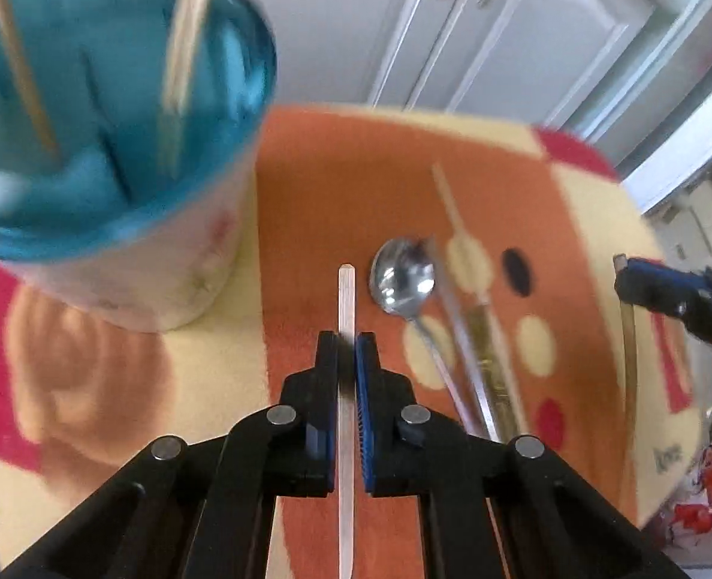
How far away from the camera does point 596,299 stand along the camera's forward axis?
9.98 inches

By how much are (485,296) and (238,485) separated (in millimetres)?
192

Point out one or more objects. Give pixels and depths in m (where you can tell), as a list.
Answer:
- fork [485, 343]: 0.208 m
- wooden chopstick [346, 296]
- teal divided insert [108, 153]: 0.095 m
- metal spoon [403, 278]: 0.190 m

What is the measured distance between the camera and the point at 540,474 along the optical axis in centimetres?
6.1

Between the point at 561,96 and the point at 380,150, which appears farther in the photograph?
the point at 561,96

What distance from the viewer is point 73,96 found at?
10.0 centimetres

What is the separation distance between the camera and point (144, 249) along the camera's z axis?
79mm

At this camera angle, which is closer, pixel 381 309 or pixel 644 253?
pixel 381 309

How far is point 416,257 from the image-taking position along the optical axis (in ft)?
0.645

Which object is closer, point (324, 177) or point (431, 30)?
point (324, 177)

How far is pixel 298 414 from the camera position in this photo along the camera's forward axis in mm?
86

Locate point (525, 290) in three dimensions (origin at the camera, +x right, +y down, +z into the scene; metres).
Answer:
(0.116, 0.002, 0.235)

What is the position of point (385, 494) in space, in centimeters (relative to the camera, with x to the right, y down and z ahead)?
(0.7, 4.6, 7.3)

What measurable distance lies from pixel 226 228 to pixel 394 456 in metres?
0.085

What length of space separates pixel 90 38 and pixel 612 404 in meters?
0.379

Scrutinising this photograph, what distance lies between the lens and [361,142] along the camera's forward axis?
244 millimetres

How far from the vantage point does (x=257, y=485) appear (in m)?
0.065

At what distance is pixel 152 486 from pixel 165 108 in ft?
0.430
